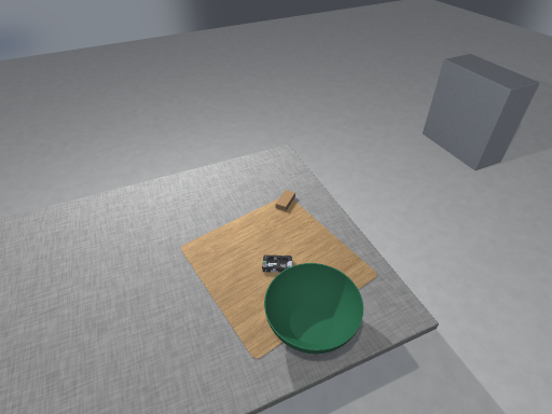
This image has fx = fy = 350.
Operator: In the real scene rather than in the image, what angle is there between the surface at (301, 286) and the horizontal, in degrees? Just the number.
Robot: 53
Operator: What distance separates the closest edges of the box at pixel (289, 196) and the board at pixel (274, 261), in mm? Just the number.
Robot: 197
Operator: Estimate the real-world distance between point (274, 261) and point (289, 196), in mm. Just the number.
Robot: 261
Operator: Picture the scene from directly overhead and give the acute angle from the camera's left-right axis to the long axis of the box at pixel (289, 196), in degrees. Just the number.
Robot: 65
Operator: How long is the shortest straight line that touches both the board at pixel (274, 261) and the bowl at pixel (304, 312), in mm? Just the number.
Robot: 69
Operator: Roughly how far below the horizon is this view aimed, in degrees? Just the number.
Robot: 43
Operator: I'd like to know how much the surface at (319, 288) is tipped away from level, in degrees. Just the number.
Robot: 51
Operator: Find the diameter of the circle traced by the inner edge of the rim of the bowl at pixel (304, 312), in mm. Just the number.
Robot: 213
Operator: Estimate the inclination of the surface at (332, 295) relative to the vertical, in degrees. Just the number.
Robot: 41
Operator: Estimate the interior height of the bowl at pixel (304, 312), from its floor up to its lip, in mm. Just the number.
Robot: 89
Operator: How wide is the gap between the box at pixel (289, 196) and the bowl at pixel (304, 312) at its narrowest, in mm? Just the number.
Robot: 296
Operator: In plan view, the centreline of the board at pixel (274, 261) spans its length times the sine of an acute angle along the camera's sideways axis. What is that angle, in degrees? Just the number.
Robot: 85
